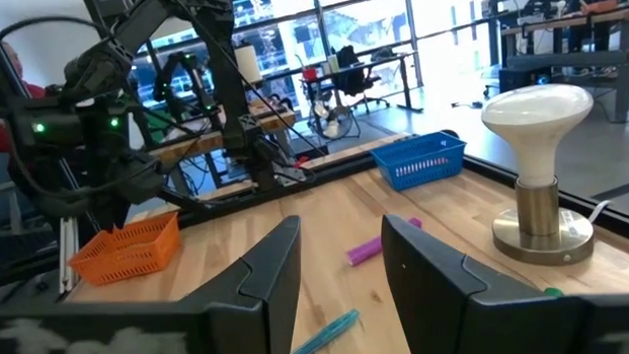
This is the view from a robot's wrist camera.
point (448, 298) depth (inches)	2.6
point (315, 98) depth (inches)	161.6
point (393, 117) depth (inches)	171.7
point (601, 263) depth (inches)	13.1
